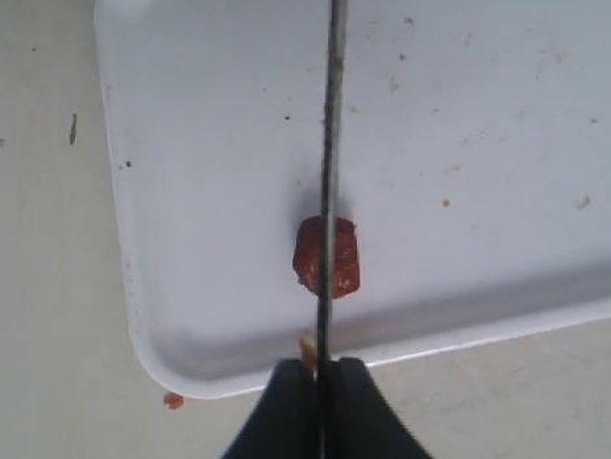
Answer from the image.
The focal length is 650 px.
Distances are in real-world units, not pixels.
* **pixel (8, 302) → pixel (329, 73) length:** 16.1cm.
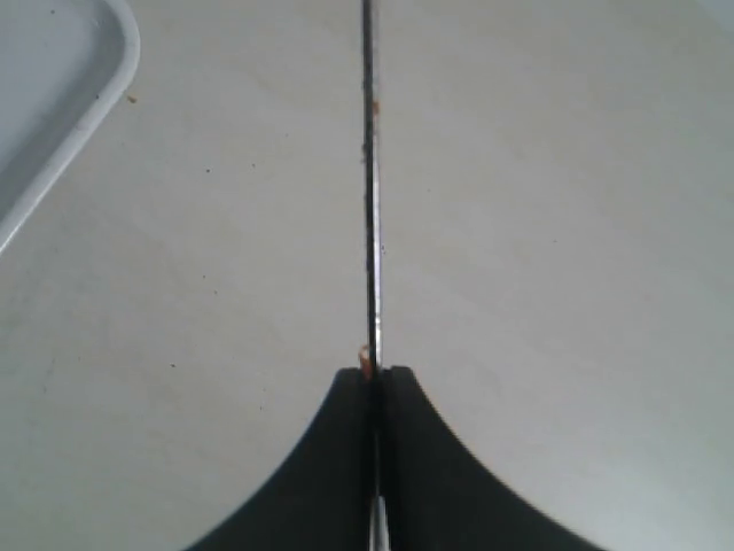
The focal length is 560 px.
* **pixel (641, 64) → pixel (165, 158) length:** 29.1cm.
